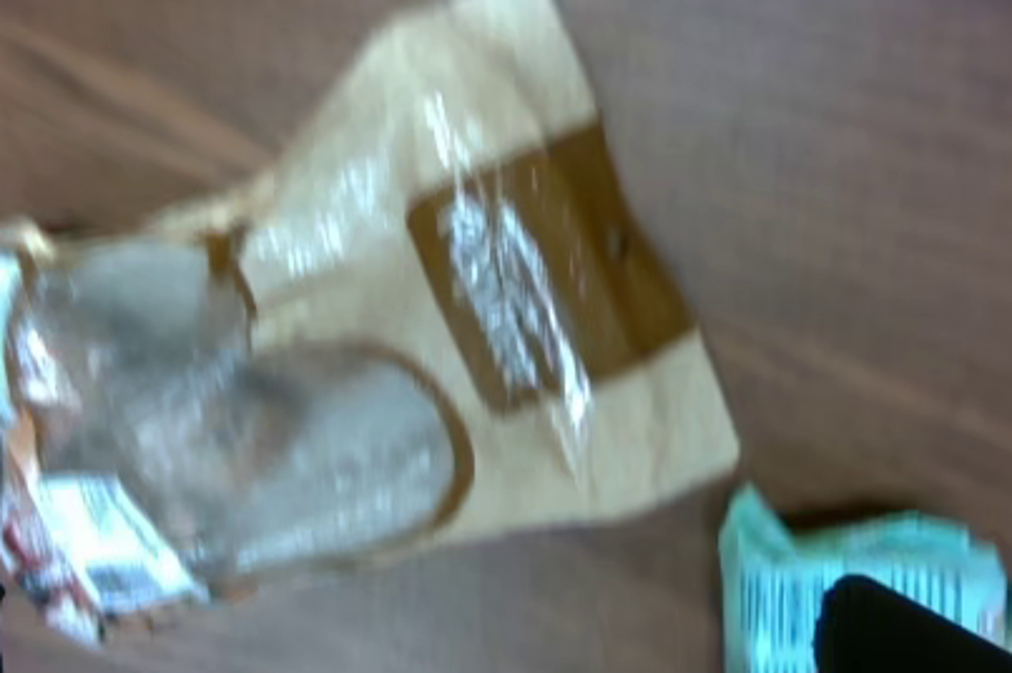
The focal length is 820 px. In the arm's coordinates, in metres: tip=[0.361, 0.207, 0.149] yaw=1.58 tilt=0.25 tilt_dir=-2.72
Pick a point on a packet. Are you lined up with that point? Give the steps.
Packet: pixel (360, 370)
Where the gripper would land: (479, 345)
Gap right in the image ≈ -0.034 m
Gap up in the image ≈ -0.009 m
Image right, in the arm's axes = (cos(yaw), sin(yaw)) = (cos(1.58), sin(1.58)) = (-0.009, 1.000)
Image up, in the arm's axes = (-sin(yaw), cos(yaw)) = (-1.000, -0.009)
Move = gap right × image right + gap up × image up = -0.034 × (-0.009, 1.000) + (-0.009) × (-1.000, -0.009) = (0.009, -0.034) m
Target = tip + move = (0.361, 0.207) + (0.009, -0.034) = (0.370, 0.173) m
Length of the move = √(0.009² + (-0.034)²) = 0.035 m
Lined up (within 0.02 m)? 0.035 ≥ 0.02, so no
